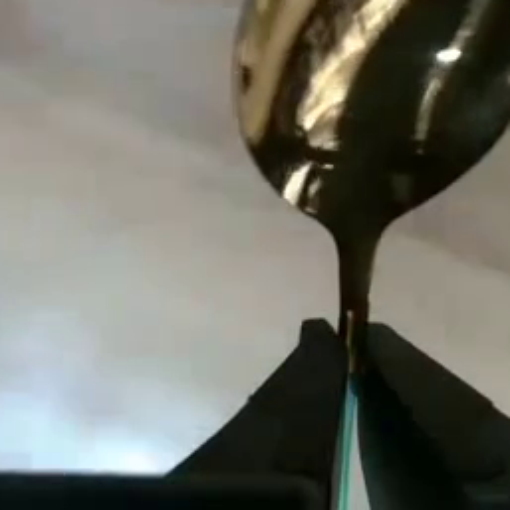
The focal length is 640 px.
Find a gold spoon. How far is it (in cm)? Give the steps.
Location: (397, 12)
Endpoints: (238, 34), (492, 143)
Span in pixels = √((492 − 238)² + (143 − 34)²) = 276 px
Physical span ≈ 4.2 cm
Distance from the camera = focal length × physical span ÷ span in pixels = 640 × 4.2 ÷ 276 = 9.7 cm
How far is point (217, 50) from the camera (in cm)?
13.0
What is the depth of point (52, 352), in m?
0.189
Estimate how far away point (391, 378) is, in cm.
8.1
